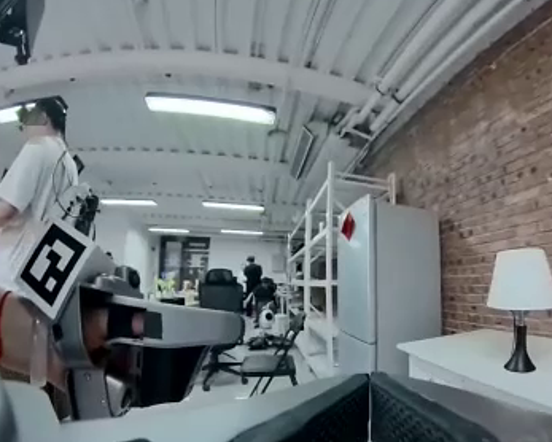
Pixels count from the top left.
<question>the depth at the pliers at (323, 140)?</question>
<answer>No pliers in view.</answer>
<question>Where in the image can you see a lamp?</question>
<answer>(520, 301)</answer>
